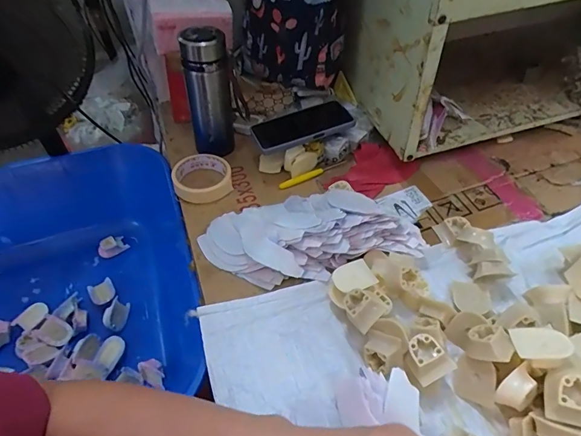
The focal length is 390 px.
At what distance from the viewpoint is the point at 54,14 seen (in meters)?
0.509

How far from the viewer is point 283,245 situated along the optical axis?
510 mm

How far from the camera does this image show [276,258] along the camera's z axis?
1.631 feet

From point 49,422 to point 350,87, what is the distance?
655mm

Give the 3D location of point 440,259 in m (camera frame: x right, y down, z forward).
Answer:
(0.207, 0.058, 0.537)

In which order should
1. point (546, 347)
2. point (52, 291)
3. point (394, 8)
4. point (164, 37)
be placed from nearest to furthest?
point (546, 347), point (394, 8), point (164, 37), point (52, 291)

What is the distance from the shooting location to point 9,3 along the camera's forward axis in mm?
515

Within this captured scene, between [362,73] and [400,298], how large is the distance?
394 millimetres

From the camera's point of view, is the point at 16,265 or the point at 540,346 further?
the point at 16,265

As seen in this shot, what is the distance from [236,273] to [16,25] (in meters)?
0.481

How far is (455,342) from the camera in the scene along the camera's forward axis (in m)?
0.445

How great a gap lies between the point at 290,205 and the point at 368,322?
20.9 cm

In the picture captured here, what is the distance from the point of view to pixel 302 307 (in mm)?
489

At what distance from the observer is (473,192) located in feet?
1.987

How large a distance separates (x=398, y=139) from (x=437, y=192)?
10.4 cm

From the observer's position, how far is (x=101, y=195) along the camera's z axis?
2.818 ft

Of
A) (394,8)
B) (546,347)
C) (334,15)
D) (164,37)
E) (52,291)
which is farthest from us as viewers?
(52,291)

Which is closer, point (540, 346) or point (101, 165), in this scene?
point (540, 346)

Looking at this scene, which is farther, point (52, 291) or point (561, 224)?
point (52, 291)

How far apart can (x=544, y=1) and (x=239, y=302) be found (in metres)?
0.531

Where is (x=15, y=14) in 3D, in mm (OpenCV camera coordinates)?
(-382, -282, 541)

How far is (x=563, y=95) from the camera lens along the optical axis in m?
0.682

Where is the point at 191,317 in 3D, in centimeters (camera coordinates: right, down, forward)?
(-11.9, 11.9, 46.7)
